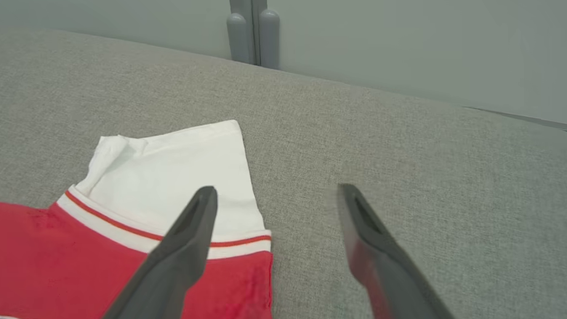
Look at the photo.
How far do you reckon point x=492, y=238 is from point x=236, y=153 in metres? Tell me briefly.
They're about 0.203 metres apart.
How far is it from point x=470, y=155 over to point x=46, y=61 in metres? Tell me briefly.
Somewhere around 0.430 metres.
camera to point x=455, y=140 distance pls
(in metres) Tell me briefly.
0.278 metres from the camera.
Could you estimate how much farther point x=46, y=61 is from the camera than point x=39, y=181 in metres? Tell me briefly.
0.082 metres more distance.
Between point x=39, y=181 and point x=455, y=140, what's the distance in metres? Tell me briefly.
0.353 metres
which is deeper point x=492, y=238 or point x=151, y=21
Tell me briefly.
Point x=151, y=21, by depth.
